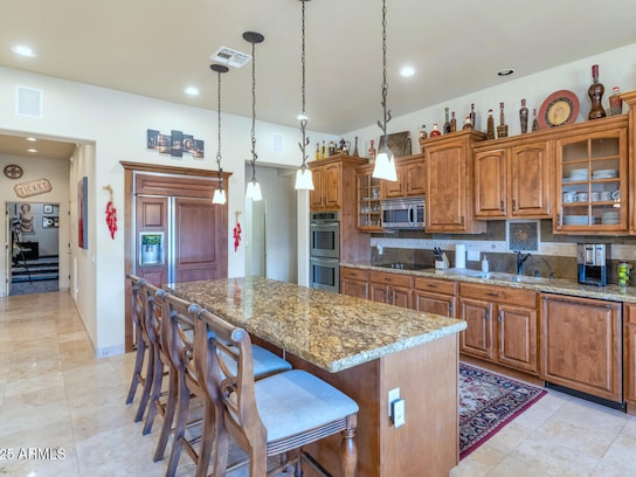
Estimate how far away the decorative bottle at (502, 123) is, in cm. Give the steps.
Edge pixels: (502, 101), (502, 137)
True span ≈ 37.7 cm
Span in the image = 137 - 101 = 36 px
Focal length ≈ 370 px
Depth = focal length * true span / span in the image = 370 * 37.7 / 36 = 387.5 cm
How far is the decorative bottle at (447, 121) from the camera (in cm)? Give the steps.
Edge pixels: (446, 106), (446, 133)
True span ≈ 31.1 cm
Span in the image = 133 - 106 = 27 px
Depth = focal length * true span / span in the image = 370 * 31.1 / 27 = 426.2 cm
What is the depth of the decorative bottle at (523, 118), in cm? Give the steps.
Edge pixels: (523, 98), (523, 133)
True span ≈ 34.8 cm
Span in the image = 133 - 98 = 35 px
Depth = focal length * true span / span in the image = 370 * 34.8 / 35 = 367.9 cm
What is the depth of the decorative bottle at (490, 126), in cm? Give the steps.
Edge pixels: (490, 109), (490, 139)
True span ≈ 32.5 cm
Span in the image = 139 - 109 = 30 px
Depth = focal length * true span / span in the image = 370 * 32.5 / 30 = 400.8 cm
